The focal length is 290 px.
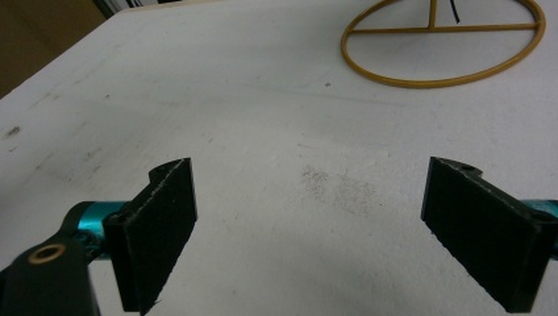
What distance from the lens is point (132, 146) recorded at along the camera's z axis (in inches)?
11.28

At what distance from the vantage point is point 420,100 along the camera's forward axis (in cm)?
21.0

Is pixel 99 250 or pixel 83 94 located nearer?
pixel 99 250

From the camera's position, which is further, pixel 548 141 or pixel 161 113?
pixel 161 113

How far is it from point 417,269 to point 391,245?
0.02 m

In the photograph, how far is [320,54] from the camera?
0.29m

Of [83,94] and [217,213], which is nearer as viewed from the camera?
[217,213]

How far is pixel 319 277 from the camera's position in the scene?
0.15 m

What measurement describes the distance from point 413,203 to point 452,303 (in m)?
0.05

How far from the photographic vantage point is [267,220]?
186mm

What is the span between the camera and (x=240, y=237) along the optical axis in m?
0.18

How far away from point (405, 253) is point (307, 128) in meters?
0.12

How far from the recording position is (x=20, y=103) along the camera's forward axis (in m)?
0.47

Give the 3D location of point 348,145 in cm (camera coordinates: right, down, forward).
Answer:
(5.0, -0.9, 20.5)

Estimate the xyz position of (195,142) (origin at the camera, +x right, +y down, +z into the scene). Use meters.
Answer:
(-0.075, -0.013, 0.259)

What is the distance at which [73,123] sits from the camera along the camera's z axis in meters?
0.36

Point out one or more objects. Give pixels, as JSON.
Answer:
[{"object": "gold wire stand", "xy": [441, 45]}]

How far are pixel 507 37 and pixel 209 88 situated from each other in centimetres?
26.9
